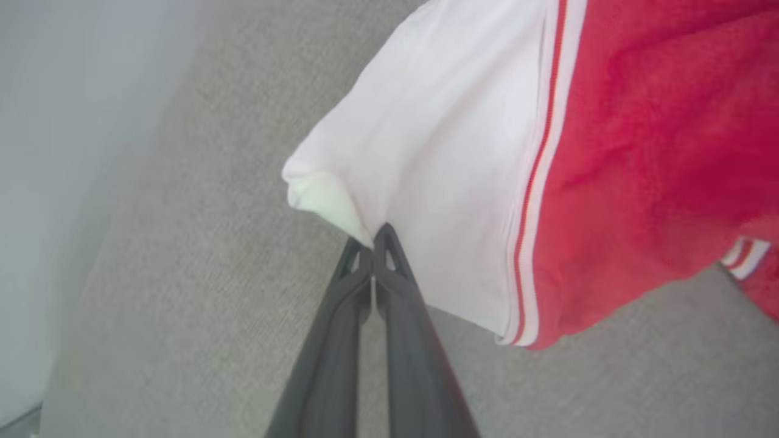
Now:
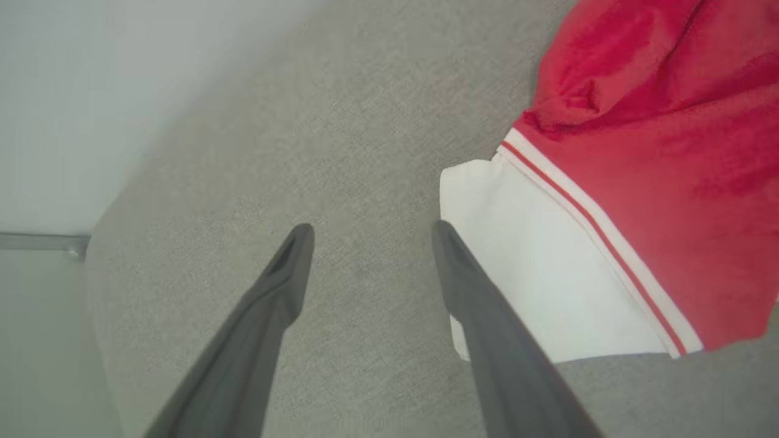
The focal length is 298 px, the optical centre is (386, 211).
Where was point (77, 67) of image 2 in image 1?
out of view
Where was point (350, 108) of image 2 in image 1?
[269, 244]
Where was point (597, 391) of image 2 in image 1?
out of view
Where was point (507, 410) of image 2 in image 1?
on the gripper
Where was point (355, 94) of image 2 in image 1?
[272, 222]
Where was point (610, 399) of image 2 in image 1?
out of view
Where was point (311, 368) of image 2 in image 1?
out of view
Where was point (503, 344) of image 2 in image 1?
on the gripper
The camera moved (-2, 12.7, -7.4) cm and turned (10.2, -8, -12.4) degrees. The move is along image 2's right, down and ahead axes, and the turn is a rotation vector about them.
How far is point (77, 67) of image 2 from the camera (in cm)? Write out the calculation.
Same point in image 1: out of view, so can't triangulate
Estimated depth ≈ 33.5 cm
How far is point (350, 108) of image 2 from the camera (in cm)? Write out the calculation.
Same point in image 1: (269, 244)
Lens distortion: small
Corrected for the turn = (269, 244) rotated by (-10.2, 8, 12.4) degrees = (302, 275)
Parallax in y = 275 − 108 = 167 px
Pixels from centre = 275 − 211 = 64 px
Depth = (focal length × move down − pixels from centre × move ahead) / parallax = (298 × 12.7 − 64 × (-7.4)) / 167 = (3784.6 − (-473.6)) / 167 = 4258.2 / 167 = 25.5 cm
